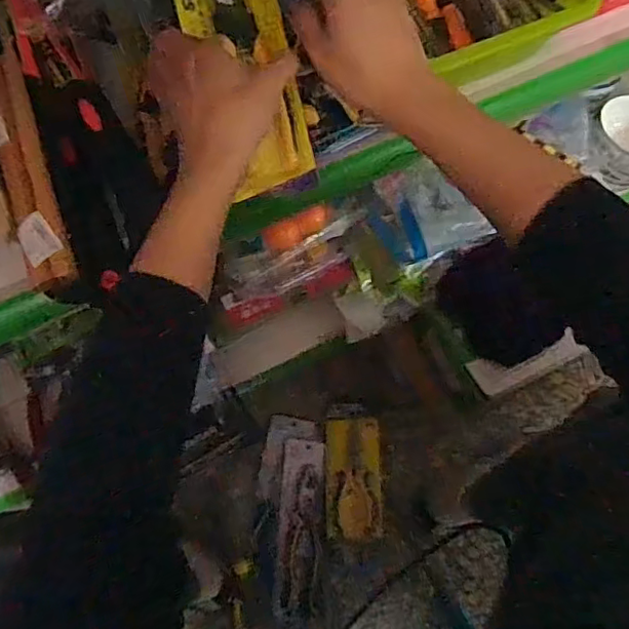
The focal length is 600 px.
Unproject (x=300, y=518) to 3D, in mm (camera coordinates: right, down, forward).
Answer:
(-20, 283, 840)

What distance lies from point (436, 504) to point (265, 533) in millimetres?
248

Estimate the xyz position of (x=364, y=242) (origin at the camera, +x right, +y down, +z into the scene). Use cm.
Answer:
(6.2, -8.9, 74.1)

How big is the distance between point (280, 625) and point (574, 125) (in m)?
0.750

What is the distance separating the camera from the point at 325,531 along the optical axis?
33.19 inches

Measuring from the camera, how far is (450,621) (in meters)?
0.815

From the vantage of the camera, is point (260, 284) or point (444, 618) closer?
point (260, 284)

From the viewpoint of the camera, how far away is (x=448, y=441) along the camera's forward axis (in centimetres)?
88.9

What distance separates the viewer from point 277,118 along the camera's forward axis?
43.3cm

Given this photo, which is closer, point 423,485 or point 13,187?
point 13,187

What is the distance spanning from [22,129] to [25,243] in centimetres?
8.2

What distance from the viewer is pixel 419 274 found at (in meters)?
0.749

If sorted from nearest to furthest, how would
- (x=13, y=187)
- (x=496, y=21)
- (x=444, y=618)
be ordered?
(x=13, y=187)
(x=496, y=21)
(x=444, y=618)

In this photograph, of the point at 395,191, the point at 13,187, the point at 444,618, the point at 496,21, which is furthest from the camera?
the point at 444,618

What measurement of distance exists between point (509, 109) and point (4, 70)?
53.2 cm

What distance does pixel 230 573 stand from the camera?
793 mm

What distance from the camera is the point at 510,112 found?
0.702m

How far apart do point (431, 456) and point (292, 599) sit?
276 millimetres

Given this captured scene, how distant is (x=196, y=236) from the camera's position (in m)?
0.372

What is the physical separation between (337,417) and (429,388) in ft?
0.461

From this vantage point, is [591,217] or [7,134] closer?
[7,134]

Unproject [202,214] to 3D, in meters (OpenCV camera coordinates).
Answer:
(-0.070, -0.062, 0.375)

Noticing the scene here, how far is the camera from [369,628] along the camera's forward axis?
820 millimetres
